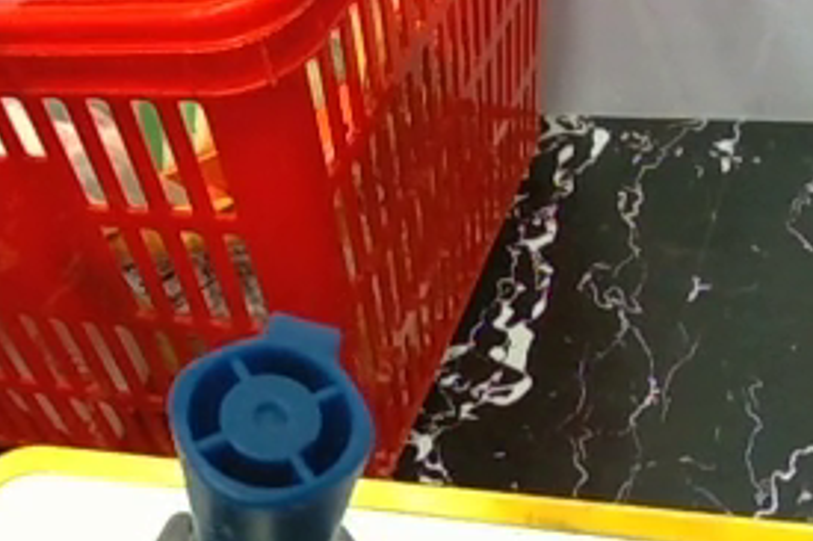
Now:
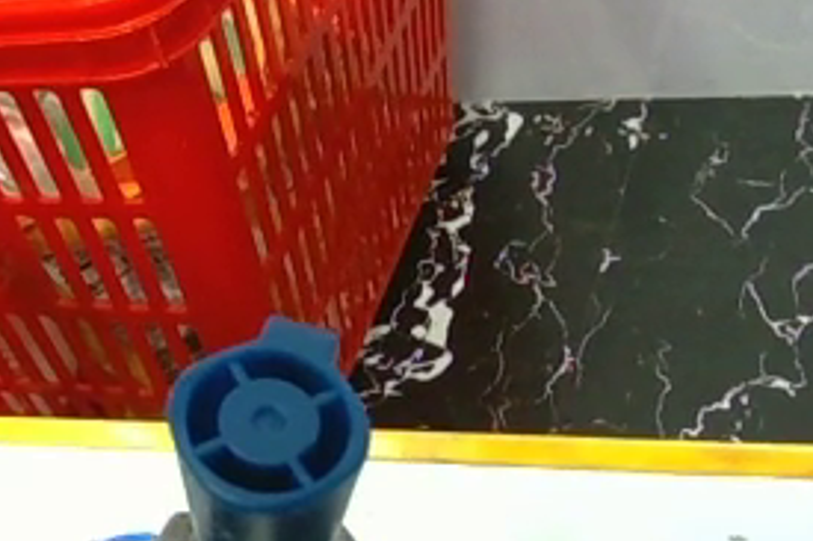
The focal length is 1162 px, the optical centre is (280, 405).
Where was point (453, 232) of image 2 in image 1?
[535, 250]
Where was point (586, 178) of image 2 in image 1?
[675, 201]
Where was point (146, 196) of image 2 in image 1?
[237, 210]
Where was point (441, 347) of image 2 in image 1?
[521, 371]
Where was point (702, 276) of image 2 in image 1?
[796, 310]
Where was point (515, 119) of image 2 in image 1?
[602, 135]
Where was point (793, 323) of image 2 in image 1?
out of view
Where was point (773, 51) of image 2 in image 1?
out of view
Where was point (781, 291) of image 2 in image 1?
out of view
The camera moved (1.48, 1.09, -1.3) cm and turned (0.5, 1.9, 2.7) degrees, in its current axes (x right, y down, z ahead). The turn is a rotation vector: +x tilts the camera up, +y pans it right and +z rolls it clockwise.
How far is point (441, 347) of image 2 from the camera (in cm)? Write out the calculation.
In image 1: (521, 371)
Lens distortion: small
Without the rotation = (521, 371) rotated by (-0.5, -1.9, -2.7) degrees = (479, 371)
Shift in x = 479 − 441 = 38 px
Pixels from centre = 479 − 280 = 199 px
Depth = (focal length × move right − pixels from centre × move ahead) / shift = (1162 × 1.48 − 199 × (-1.3)) / 38 = (1719.76 − (-258.7)) / 38 = 1978.46 / 38 = 52.1 cm
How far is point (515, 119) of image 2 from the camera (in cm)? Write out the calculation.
In image 1: (602, 135)
Lens distortion: small
Without the rotation = (602, 135) rotated by (-0.5, -1.9, -2.7) degrees = (548, 134)
Shift in x = 548 − 515 = 33 px
Pixels from centre = 548 − 280 = 268 px
Depth = (focal length × move right − pixels from centre × move ahead) / shift = (1162 × 1.48 − 268 × (-1.3)) / 33 = (1719.76 − (-348.4)) / 33 = 2068.16 / 33 = 62.7 cm
